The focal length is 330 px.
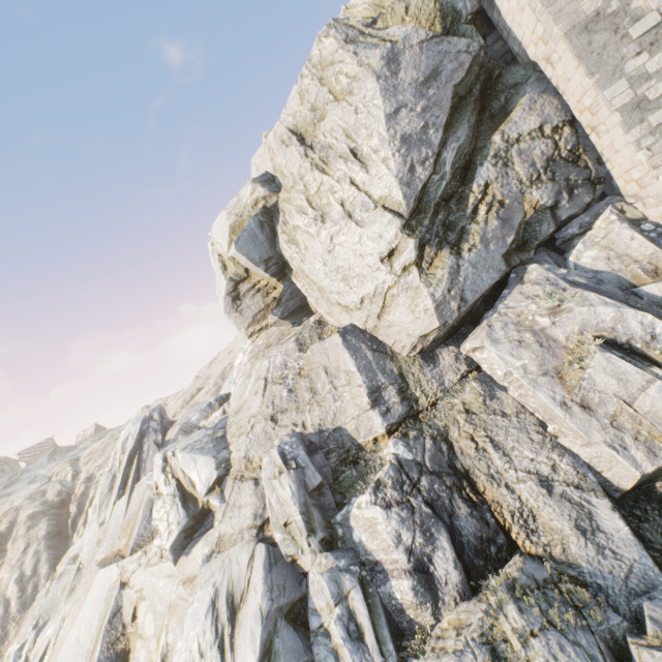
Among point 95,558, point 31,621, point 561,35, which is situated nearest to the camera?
point 561,35

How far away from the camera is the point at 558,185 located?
487 inches

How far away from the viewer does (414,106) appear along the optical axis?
12492 mm

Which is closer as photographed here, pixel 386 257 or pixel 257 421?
pixel 386 257

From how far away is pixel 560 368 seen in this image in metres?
10.5

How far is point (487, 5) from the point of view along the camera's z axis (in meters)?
13.4

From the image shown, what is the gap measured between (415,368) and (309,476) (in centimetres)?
579

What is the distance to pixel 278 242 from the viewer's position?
18.1 metres

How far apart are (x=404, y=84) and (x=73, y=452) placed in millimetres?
64234

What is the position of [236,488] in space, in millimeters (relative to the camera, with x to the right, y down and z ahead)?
(-4092, 6821, 14312)

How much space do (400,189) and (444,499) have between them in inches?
419

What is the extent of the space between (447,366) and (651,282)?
6.83 meters

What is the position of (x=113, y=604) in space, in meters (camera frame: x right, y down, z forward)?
(-9.76, 12.26, 14.84)

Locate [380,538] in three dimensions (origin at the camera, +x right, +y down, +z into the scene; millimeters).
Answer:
(1516, 6398, 10211)

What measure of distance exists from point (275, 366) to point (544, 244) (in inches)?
522

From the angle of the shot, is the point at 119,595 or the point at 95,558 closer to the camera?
the point at 119,595

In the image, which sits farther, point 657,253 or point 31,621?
point 31,621

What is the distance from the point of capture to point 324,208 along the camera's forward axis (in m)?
14.9

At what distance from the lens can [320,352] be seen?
51.5ft

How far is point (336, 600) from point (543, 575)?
5.55m

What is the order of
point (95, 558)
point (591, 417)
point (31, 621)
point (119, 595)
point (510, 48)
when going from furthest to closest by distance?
point (31, 621) > point (95, 558) > point (119, 595) > point (510, 48) > point (591, 417)

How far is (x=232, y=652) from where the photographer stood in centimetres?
977

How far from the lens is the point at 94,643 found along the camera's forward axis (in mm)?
14242
